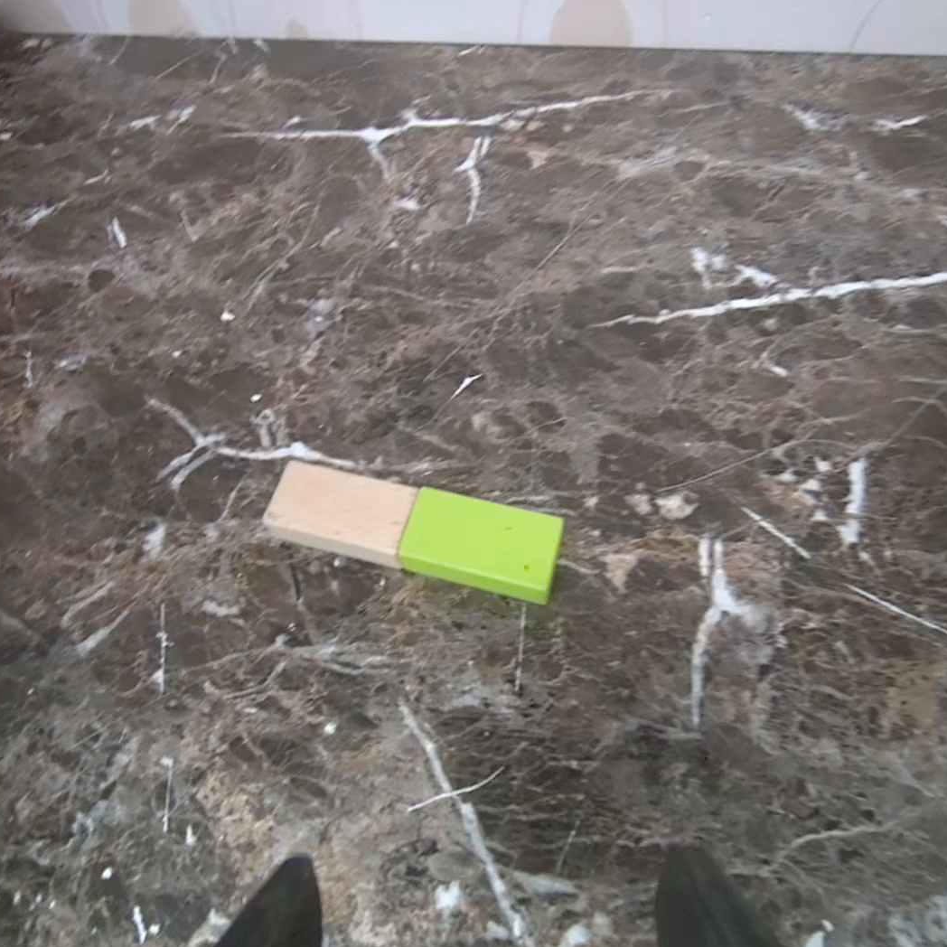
| depth reading for the bare wood block at pixel (335, 511) | 0.246 m |
| the green block at pixel (486, 546) depth (from camera) | 0.234 m |
| true width of the green block at pixel (486, 546) | 0.032 m |
